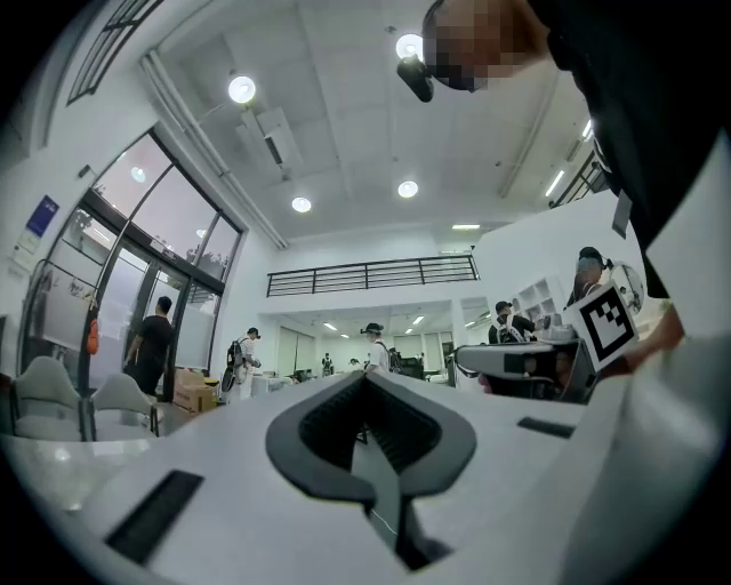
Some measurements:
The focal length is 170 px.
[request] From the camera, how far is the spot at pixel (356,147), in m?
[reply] I'd estimate 3.776 m.
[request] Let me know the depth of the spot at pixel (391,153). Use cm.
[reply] 396.1 cm.
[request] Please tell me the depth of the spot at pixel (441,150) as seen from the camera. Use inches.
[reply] Estimated at 148.5 in.
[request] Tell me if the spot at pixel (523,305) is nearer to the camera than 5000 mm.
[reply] yes
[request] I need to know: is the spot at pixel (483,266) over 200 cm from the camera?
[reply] yes
